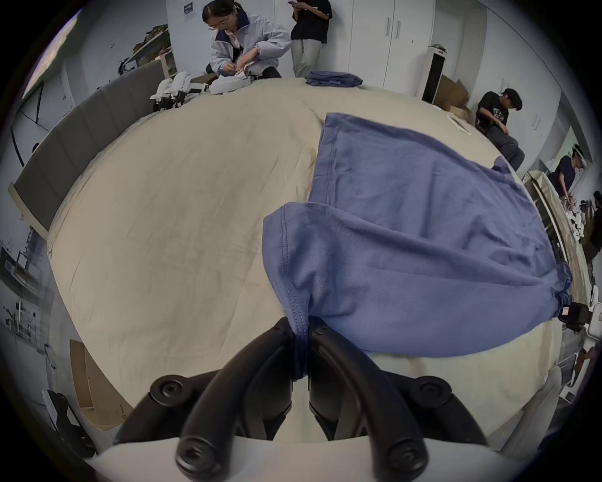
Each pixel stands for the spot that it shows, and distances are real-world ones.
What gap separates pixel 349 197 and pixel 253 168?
0.137m

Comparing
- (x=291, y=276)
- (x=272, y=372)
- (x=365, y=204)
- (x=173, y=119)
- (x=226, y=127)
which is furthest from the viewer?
(x=173, y=119)

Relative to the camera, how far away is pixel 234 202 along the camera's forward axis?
0.200m

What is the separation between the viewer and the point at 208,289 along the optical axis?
14.9 cm

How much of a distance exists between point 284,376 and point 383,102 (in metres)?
0.702

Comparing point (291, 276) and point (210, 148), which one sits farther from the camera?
point (210, 148)

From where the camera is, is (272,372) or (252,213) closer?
(272,372)

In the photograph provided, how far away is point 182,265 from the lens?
0.528 feet

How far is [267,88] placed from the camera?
1.668 ft

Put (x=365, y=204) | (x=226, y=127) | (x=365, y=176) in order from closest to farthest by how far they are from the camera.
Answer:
1. (x=365, y=204)
2. (x=365, y=176)
3. (x=226, y=127)

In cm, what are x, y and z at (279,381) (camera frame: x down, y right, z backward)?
(7.0, -1.1, -7.1)

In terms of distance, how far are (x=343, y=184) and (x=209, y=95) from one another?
0.831 meters

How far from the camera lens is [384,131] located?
0.901 ft

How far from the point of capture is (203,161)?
0.249 meters

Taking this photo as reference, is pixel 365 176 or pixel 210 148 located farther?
pixel 210 148

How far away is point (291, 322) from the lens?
0.097 metres

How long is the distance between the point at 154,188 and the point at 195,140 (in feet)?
0.482

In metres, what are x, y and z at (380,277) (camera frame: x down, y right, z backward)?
(0.032, 0.072, -0.149)

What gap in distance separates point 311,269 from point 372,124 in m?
0.316

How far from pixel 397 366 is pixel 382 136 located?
0.352 m

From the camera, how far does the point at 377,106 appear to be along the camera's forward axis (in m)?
0.396

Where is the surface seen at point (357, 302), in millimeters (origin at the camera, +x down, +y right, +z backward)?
(51, 48, -140)

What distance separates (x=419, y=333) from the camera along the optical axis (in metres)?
0.122
